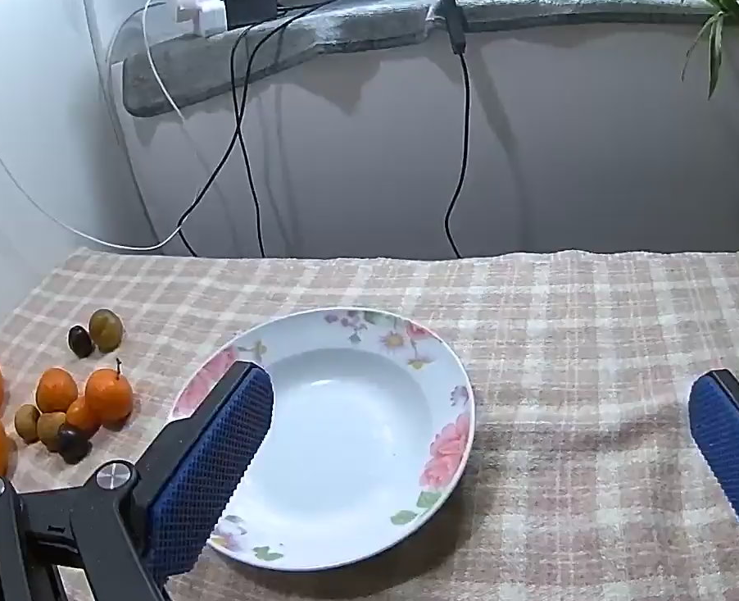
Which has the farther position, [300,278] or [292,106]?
[292,106]

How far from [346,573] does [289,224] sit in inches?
19.40

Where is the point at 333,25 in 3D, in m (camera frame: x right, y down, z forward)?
(-0.048, -0.275, 0.459)

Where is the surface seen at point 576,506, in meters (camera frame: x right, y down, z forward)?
(0.097, 0.107, 0.224)

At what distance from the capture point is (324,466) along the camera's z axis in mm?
278

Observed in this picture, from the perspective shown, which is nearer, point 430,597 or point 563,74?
point 430,597

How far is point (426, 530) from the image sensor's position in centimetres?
23.6

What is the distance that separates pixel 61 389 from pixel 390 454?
0.858 feet

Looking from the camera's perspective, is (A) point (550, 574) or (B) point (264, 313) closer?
(A) point (550, 574)

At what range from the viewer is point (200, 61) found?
534mm

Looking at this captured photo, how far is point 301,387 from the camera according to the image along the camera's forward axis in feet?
1.068

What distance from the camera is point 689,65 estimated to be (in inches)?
14.96

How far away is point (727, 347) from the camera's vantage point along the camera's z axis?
27.1cm

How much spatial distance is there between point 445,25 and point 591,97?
0.166 meters

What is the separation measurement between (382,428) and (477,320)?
4.47 inches

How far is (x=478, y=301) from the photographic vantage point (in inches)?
14.61

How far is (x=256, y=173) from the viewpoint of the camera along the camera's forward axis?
61.7 centimetres

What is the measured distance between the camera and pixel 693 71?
0.382m

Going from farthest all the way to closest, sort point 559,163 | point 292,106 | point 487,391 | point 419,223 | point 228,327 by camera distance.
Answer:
1. point 419,223
2. point 292,106
3. point 559,163
4. point 228,327
5. point 487,391

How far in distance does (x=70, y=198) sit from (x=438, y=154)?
486 millimetres

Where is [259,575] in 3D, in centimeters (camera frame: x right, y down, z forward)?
(-6.3, 14.2, 22.9)

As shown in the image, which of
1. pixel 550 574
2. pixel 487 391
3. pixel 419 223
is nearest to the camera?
pixel 550 574

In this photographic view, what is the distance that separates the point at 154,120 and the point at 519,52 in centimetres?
48.0
